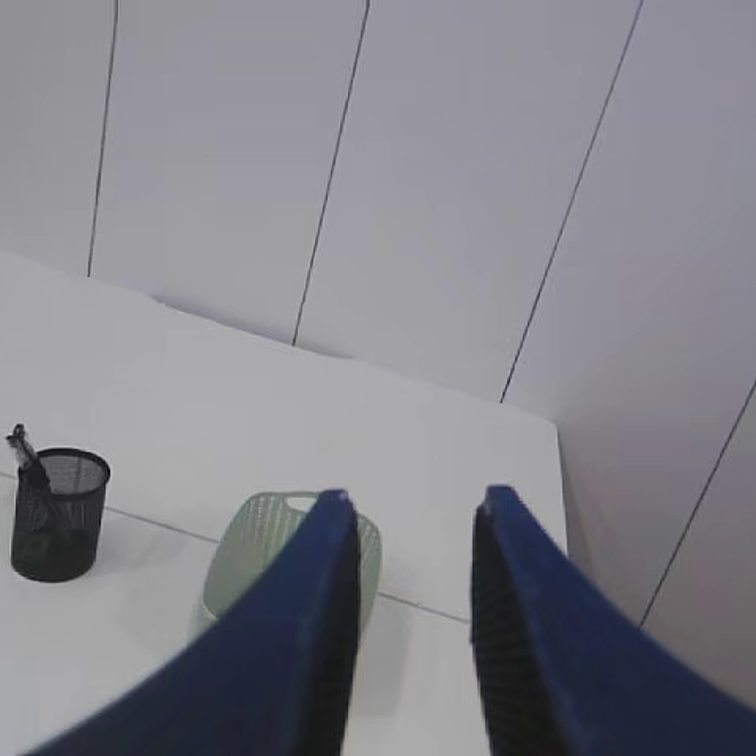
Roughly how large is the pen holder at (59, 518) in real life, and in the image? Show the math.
Actual size ≈ 12.9 cm
Opposite edges: (46, 582), (68, 450)
Size in the image = √((68 - 46)² + (582 - 450)²) = 134 px
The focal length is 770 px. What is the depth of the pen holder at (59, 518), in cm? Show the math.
Depth = focal length · actual size / size in the image = 770 · 12.9 / 134 = 74.1 cm
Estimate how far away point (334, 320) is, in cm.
138.6
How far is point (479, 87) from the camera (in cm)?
119.4
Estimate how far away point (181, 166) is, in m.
1.324
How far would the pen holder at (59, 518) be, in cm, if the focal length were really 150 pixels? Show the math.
Depth = focal length · actual size / size in the image = 150 · 12.9 / 134 = 14.4 cm
